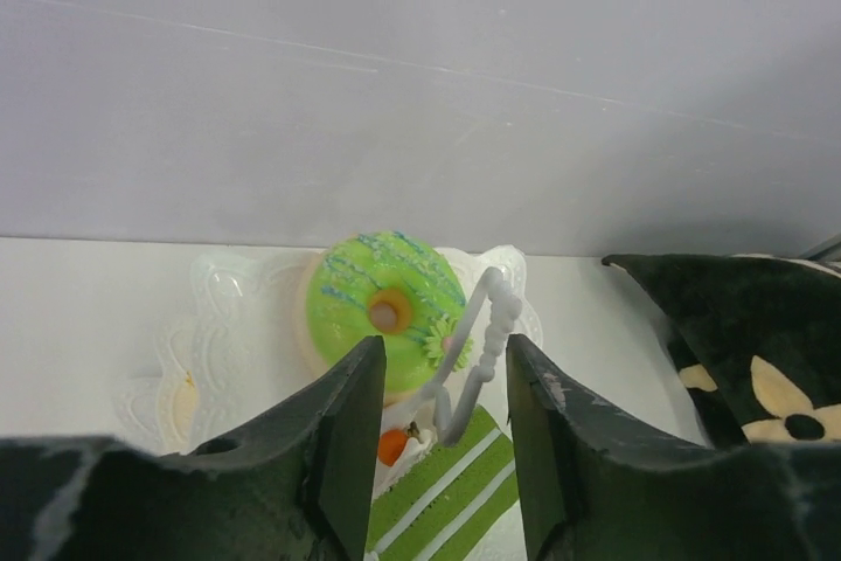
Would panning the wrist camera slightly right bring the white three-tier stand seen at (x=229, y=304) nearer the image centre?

No.

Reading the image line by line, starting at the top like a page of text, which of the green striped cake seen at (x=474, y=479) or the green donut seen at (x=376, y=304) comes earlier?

The green donut.

